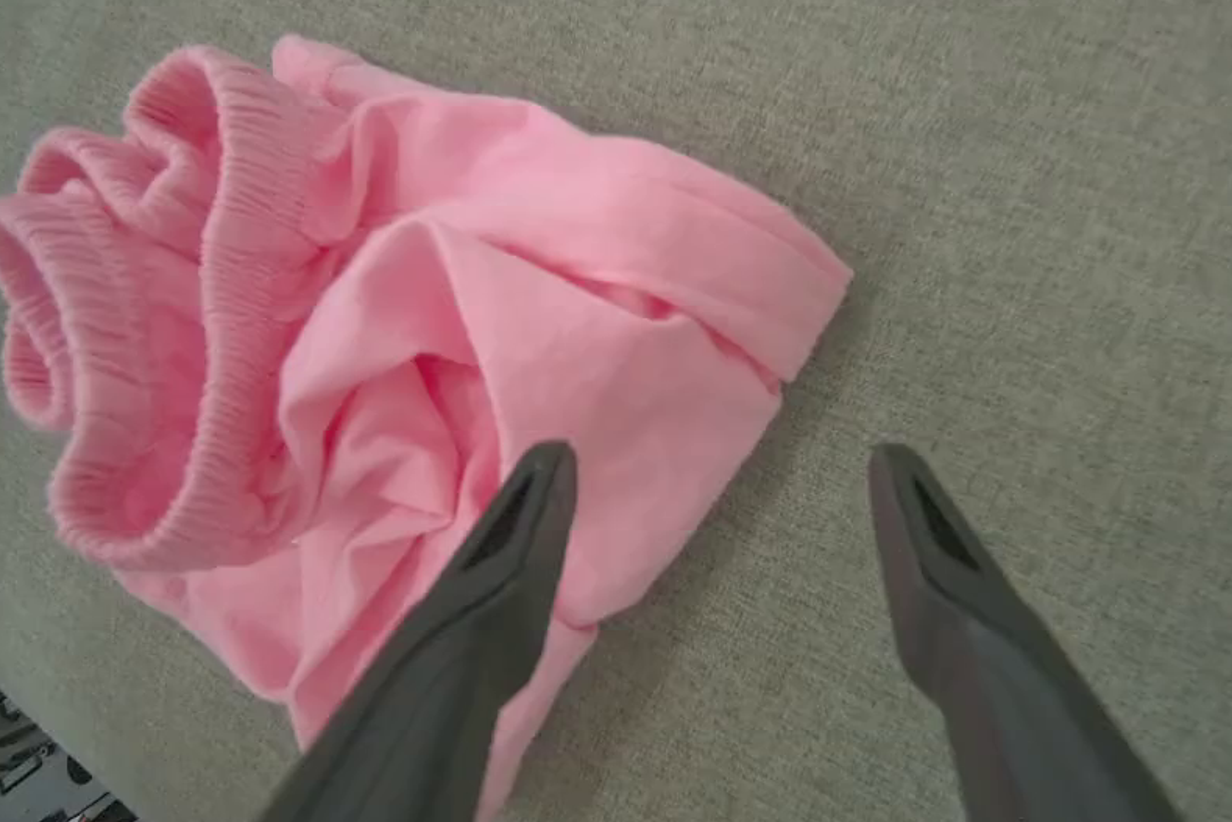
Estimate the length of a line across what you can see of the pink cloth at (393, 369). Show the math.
Physical size ~ 16.4 cm
Opposite edges: (56, 131), (667, 563)
Apparent size = sqrt((667 - 56)**2 + (563 - 131)**2) = 748 px
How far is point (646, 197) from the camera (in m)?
0.14
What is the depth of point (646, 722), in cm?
17.9
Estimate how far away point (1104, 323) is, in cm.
16.3
